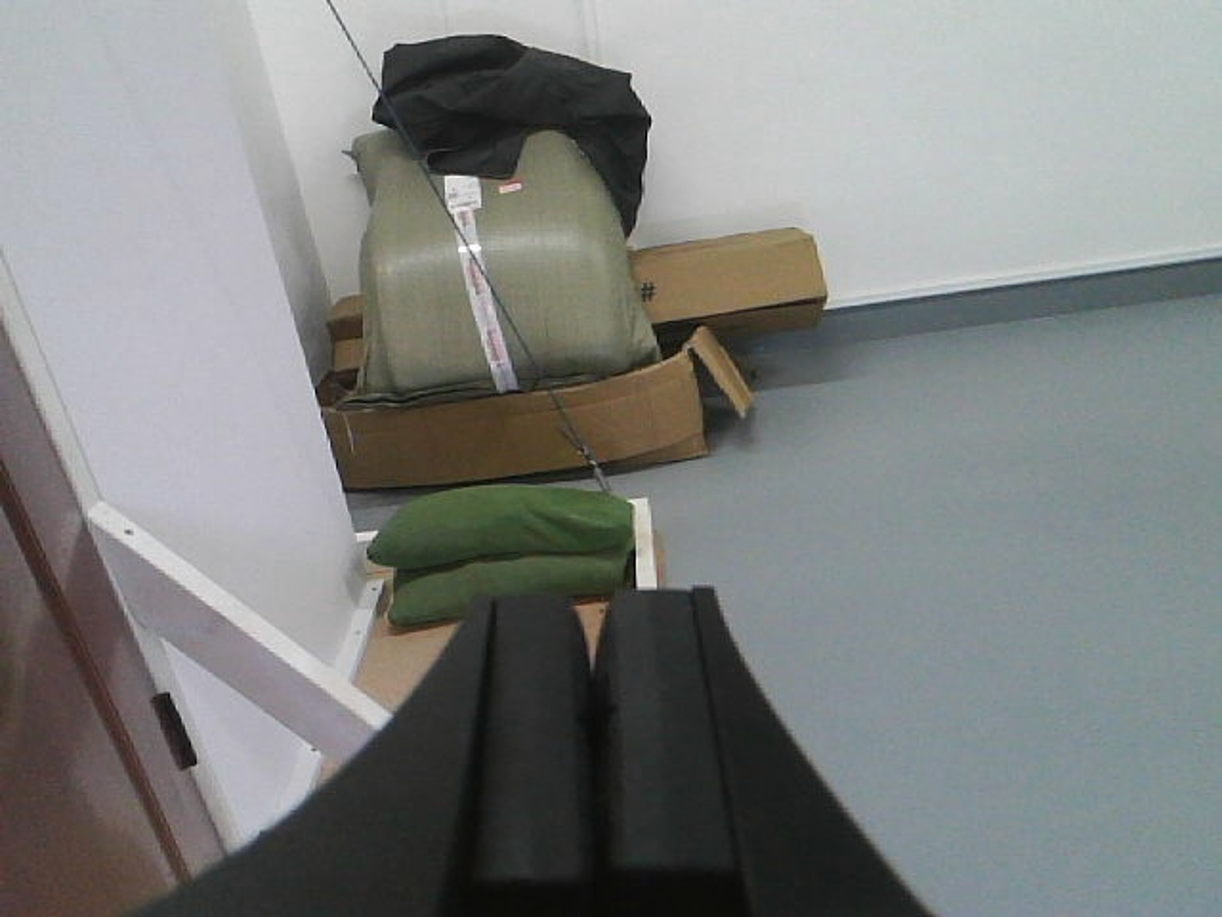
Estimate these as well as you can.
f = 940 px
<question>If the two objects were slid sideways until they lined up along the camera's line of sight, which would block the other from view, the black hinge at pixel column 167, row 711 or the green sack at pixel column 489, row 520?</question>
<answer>the black hinge</answer>
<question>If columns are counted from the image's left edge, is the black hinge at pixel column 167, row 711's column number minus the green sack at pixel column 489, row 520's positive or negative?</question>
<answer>negative</answer>
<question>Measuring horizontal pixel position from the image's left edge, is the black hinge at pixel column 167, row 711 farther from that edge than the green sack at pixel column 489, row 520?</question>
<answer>no</answer>
